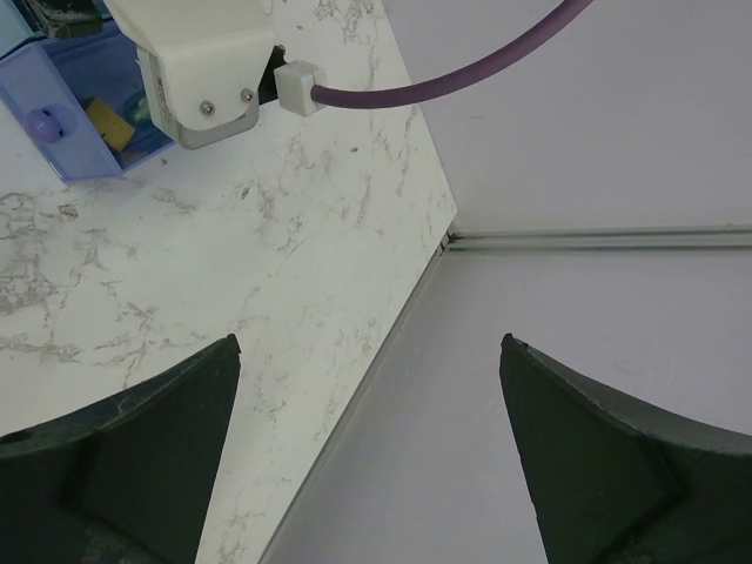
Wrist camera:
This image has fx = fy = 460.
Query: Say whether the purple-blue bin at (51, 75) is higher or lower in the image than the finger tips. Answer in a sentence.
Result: In the image, the purple-blue bin at (51, 75) appears higher than the finger tips.
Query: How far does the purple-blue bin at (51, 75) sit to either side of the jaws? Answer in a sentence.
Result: My estimate is 16.7 centimeters to the left.
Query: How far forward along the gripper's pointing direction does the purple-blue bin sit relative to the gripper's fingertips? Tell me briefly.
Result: About 15.9 centimeters.
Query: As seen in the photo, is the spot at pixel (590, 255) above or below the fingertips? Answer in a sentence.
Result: In the photo, the spot at pixel (590, 255) is above the fingertips.
